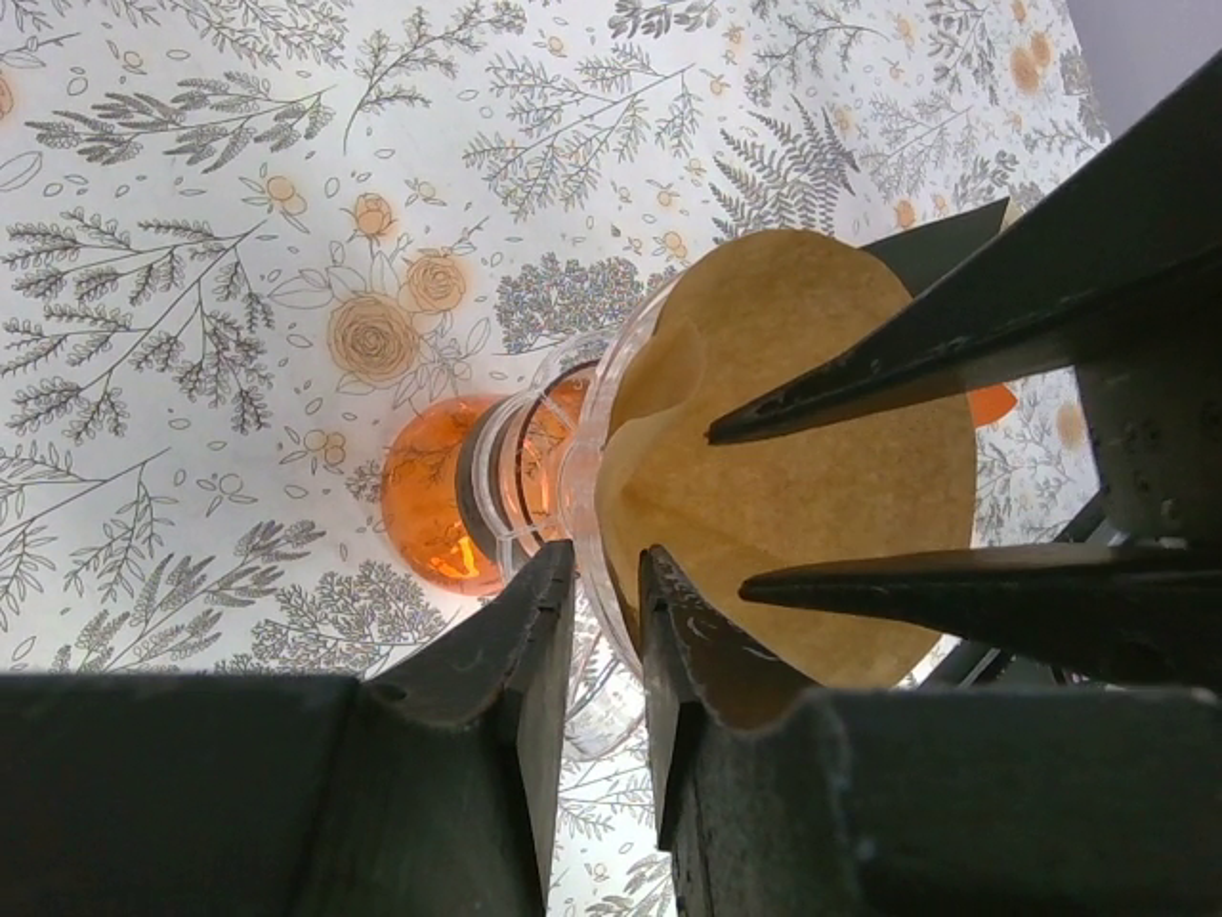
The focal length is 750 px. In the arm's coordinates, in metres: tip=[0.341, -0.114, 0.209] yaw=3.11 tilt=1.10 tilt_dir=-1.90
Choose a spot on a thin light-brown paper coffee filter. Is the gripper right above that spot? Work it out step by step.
Thin light-brown paper coffee filter: at (881, 486)
Spot straight below the gripper: (374, 570)
Offset right in the picture ≈ 0.077 m
Offset up in the picture ≈ 0.020 m
Picture right, in the arm's axes = (cos(yaw), sin(yaw)) = (cos(3.11), sin(3.11)) = (-1.000, 0.032)
Picture up, in the arm's axes = (-sin(yaw), cos(yaw)) = (-0.032, -1.000)
Move = offset right * picture right + offset up * picture up = 0.077 * (-1.000, 0.032) + 0.020 * (-0.032, -1.000) = (-0.078, -0.018) m
New position = tip + move = (0.341, -0.114) + (-0.078, -0.018) = (0.263, -0.132) m
Distance to move = sqrt((-0.078)^2 + (-0.018)^2) = 0.080 m
Lined up (within 0.02 m)? 0.080 >= 0.02, so no
